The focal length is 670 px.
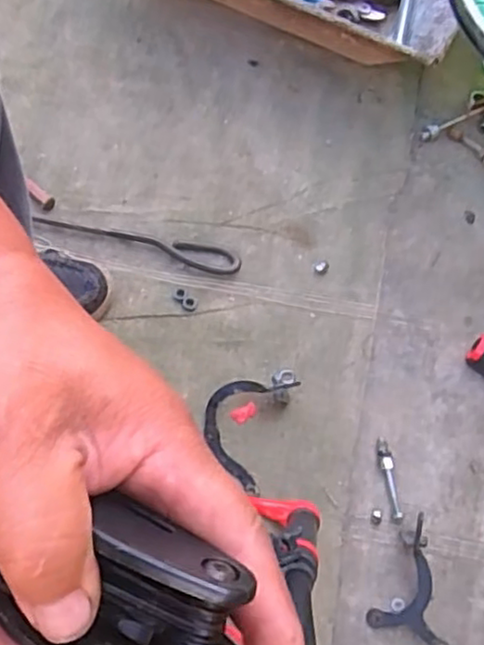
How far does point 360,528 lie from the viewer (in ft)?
2.252

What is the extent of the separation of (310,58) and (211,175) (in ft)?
0.692

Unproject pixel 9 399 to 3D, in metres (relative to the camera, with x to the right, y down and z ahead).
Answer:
(-0.063, 0.021, 0.182)

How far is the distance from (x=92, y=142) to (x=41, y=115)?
7.0 centimetres

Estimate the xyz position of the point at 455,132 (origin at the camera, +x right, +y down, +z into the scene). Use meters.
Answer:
(0.260, -0.234, 0.818)

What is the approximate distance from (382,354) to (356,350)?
0.093 ft

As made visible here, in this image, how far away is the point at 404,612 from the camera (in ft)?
2.144

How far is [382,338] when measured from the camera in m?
0.750

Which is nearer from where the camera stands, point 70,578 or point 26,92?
point 70,578

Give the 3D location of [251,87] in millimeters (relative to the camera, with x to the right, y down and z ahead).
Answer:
(12, -308, 866)

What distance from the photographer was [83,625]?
180mm

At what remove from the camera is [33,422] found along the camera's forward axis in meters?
0.180

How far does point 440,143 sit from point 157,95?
35.7cm

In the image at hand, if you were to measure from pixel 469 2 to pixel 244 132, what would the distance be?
0.947ft

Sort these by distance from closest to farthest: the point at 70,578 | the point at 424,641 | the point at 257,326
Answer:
the point at 70,578
the point at 424,641
the point at 257,326

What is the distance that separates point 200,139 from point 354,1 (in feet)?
0.889

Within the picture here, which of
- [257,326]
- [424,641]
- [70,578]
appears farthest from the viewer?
[257,326]

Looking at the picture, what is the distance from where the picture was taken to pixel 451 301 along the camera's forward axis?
764mm

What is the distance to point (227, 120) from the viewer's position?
0.841 meters

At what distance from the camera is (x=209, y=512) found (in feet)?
0.646

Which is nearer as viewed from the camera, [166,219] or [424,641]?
[424,641]

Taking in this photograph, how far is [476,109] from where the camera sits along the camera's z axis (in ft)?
2.683

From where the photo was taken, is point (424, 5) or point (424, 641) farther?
point (424, 5)
